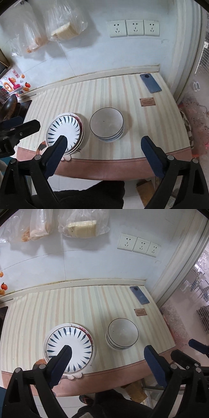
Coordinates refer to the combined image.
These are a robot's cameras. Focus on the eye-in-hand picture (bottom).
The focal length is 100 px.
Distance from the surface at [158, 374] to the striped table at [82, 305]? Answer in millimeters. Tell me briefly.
471 millimeters or so.
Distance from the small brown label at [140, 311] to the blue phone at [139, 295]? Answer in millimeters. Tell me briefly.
137 millimeters or so.
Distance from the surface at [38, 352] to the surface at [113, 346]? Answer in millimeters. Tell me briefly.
318 millimeters or so.
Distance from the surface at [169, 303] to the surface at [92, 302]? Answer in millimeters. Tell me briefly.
525 millimeters or so.
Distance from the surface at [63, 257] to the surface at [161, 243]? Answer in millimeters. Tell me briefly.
549 millimeters or so.
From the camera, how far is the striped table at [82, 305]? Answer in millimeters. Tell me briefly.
Maybe 498 millimeters.
